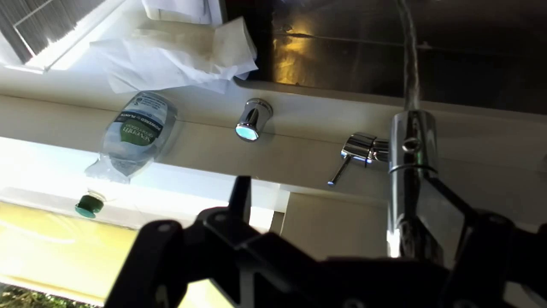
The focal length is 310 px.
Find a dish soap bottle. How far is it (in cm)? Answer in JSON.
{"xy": [139, 129], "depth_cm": 49.9}
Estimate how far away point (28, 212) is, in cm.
116.4
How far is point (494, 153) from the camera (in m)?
0.49
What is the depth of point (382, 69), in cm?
52.6
